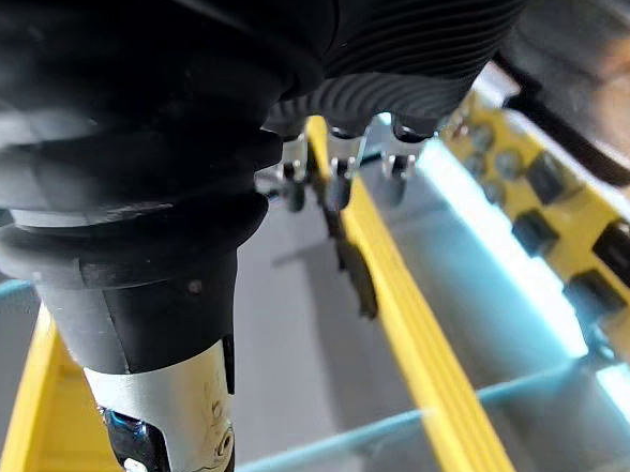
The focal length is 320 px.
Calculate the distance from pixel [475, 63] to pixel [332, 67]. Use mm.
roughly 36 millimetres
How far away from the viewer does pixel [477, 45] sit? Use mm.
74 millimetres.
How far does the camera sit from pixel [332, 67]? Use mm.
Its depth is about 72 millimetres.
If you measured from the camera, how much farther would pixel [544, 75] be than pixel [474, 58]? Use mm.
Pixel [544, 75] sits 213 millimetres further back.
From the camera, how far is pixel [475, 63]? Use mm.
Estimated at 81 millimetres.
